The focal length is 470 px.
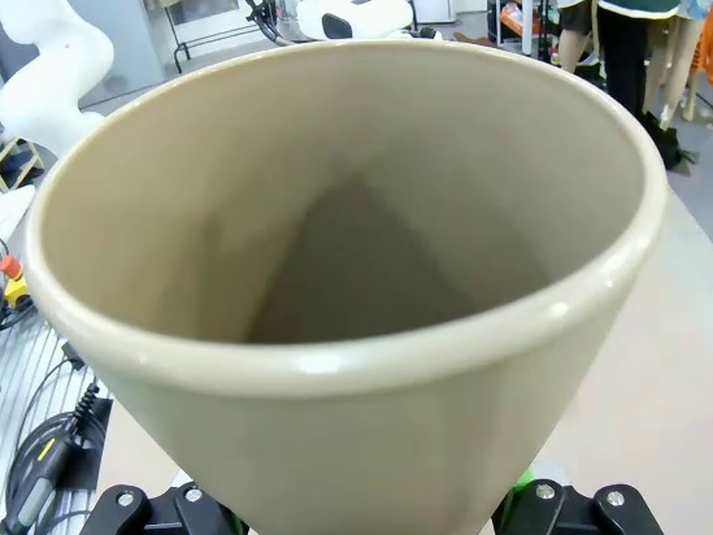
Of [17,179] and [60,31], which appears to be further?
[17,179]

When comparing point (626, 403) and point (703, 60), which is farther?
point (703, 60)

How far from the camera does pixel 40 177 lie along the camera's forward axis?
9.195 ft

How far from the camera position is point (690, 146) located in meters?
1.998

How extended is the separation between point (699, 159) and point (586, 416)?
231.6cm

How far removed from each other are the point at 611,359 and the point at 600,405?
5.0 cm

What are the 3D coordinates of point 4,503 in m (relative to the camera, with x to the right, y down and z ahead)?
(-0.517, 0.334, 0.483)

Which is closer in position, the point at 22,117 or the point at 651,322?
the point at 651,322

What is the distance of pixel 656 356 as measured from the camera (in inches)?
14.45

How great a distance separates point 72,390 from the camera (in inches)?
24.05

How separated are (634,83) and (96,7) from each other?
3.645m

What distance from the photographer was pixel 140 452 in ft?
1.241

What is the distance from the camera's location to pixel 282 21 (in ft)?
1.196

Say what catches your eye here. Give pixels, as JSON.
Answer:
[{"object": "close tan cup", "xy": [344, 468]}]

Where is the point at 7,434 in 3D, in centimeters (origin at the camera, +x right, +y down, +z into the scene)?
(-55.5, 25.5, 56.5)

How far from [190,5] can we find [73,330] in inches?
163.60

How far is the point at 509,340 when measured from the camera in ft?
0.143

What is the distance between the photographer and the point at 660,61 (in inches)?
66.48
